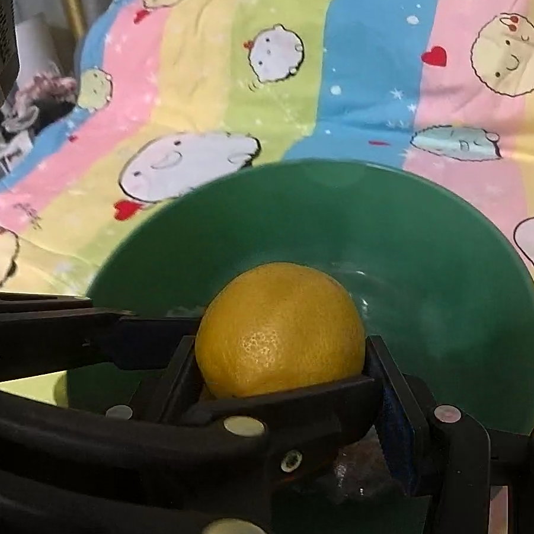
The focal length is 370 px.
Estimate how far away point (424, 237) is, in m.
0.200
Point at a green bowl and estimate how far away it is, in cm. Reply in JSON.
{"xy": [434, 281], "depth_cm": 20.2}
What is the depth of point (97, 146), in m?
0.467
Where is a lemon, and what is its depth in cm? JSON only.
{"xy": [283, 326], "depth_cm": 9.1}
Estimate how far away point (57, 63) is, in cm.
91.9
